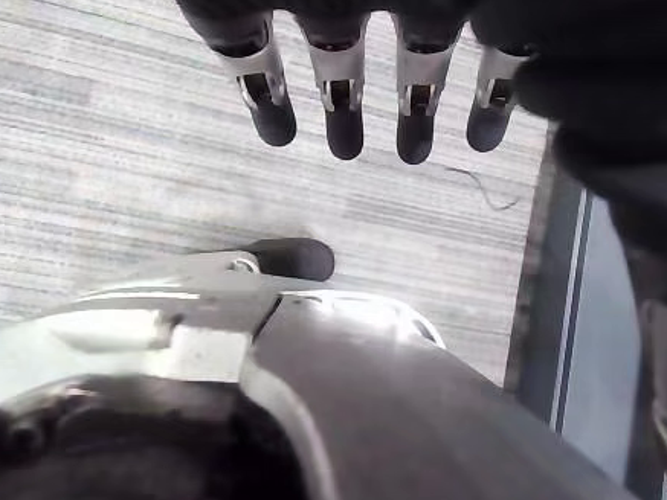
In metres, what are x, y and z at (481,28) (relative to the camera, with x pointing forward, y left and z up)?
(0.068, -0.022, 0.033)

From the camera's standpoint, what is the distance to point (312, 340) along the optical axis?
4.97 inches

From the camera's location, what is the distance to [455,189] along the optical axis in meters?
0.624

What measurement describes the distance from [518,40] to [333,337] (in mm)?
89

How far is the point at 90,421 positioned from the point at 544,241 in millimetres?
621

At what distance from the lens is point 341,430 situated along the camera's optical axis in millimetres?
90

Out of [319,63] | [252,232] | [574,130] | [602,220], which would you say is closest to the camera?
[574,130]

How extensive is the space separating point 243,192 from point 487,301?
13.81 inches

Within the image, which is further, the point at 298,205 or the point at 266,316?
the point at 298,205

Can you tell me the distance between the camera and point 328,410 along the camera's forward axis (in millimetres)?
96

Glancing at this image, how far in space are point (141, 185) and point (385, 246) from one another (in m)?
0.302

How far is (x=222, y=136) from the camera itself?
23.76 inches

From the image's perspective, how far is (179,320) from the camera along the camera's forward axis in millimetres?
145

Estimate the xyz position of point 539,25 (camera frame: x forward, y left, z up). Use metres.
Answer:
(0.058, -0.026, 0.029)

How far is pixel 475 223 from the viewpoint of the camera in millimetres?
623

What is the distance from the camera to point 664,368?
2.90 inches

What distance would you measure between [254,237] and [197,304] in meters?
0.447

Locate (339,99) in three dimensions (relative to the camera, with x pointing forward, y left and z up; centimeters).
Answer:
(16.3, -0.3, 5.1)

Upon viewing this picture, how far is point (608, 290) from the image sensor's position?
0.486 metres

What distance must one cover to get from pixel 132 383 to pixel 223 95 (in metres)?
0.540

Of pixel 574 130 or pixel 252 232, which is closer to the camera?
pixel 574 130

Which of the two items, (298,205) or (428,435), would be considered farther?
(298,205)

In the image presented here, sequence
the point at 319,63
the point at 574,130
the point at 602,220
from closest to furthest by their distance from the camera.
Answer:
the point at 574,130
the point at 319,63
the point at 602,220
